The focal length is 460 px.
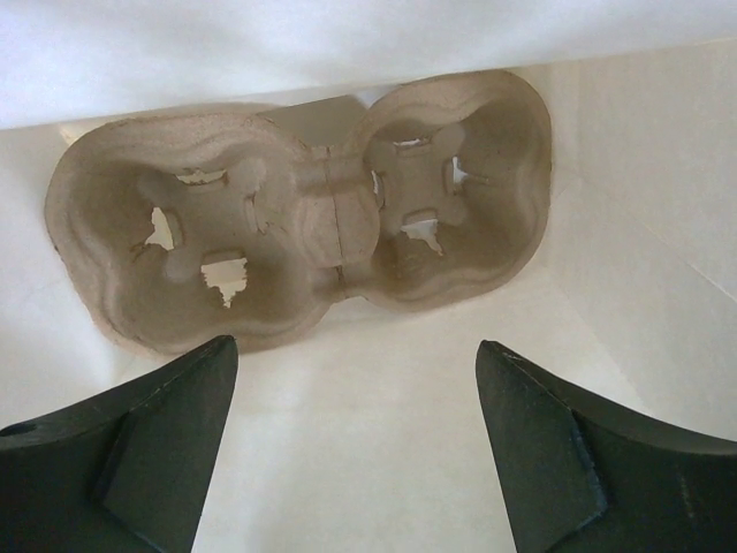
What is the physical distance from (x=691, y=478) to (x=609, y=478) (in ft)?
0.058

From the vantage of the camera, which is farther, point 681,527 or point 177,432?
point 177,432

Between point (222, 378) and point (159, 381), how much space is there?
0.037 meters

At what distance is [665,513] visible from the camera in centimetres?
6.0

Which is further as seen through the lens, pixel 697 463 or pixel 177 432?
pixel 177 432

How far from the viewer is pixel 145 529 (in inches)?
3.34

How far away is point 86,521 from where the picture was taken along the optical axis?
0.069 meters

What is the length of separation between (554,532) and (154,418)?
0.269 ft

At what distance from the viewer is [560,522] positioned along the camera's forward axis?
8.7 cm

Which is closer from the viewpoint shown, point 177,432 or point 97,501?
point 97,501

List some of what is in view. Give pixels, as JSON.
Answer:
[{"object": "cardboard cup carrier", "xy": [312, 213]}]

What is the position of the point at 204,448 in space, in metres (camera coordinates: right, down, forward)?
(-0.041, 0.044, 0.115)

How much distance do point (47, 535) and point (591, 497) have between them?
83 millimetres

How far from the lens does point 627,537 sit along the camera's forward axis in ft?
0.227

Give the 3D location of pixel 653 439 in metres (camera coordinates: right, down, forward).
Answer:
(0.038, 0.022, 0.059)

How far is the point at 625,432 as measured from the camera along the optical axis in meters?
0.065

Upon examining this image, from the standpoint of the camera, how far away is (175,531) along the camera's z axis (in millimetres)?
98

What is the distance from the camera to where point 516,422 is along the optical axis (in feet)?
0.364
